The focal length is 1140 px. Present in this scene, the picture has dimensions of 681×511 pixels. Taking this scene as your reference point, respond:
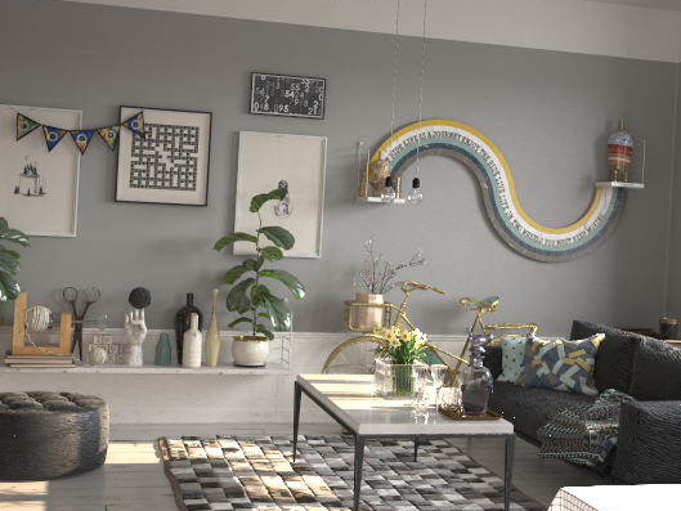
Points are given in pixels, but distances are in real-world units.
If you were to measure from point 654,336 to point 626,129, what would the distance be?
59.5 inches

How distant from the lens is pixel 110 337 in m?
7.24

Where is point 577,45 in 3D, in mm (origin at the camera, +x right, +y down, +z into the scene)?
(1682, -1492, 7946)

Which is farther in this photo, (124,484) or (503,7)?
(503,7)

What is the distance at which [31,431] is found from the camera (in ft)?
18.9

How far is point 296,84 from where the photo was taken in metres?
7.50

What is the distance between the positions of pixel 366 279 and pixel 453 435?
277 centimetres

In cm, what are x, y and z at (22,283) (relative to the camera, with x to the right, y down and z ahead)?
(-195, 17, 721)

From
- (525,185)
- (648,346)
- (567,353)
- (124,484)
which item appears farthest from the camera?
(525,185)

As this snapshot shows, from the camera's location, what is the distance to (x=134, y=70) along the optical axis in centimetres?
729

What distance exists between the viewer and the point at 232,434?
7.14 metres

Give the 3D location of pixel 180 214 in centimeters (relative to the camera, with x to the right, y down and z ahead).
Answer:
(-102, -27, 740)

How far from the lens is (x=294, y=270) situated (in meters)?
7.58

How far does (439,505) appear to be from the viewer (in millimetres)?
5568

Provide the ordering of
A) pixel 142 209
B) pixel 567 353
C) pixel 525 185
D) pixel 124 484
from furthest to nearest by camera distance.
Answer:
pixel 525 185 > pixel 142 209 > pixel 567 353 > pixel 124 484

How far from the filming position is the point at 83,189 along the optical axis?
7259 mm

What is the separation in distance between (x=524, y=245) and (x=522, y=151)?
66 centimetres

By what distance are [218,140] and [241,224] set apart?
0.56 meters

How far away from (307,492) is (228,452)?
3.32ft

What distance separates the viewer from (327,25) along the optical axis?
24.7ft

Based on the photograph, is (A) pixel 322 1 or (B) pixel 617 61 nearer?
(A) pixel 322 1

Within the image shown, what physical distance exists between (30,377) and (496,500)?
3142 mm
